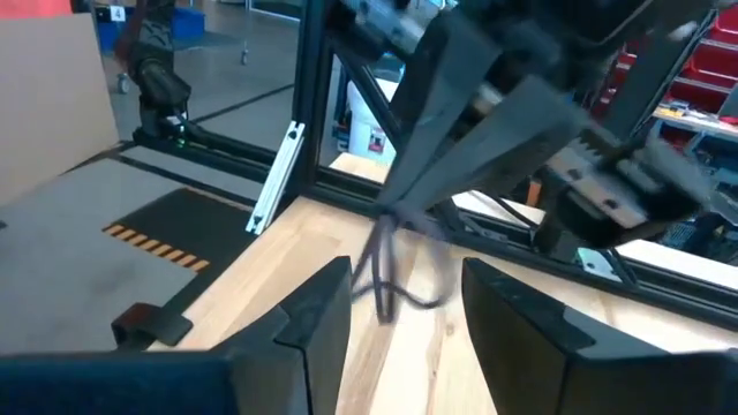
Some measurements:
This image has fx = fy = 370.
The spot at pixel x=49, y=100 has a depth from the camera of 1.74 meters.
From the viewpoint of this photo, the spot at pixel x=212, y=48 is 4.34 meters away.
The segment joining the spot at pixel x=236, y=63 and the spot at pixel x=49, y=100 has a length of 2.59 meters.
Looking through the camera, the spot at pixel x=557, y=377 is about 0.06 meters away.
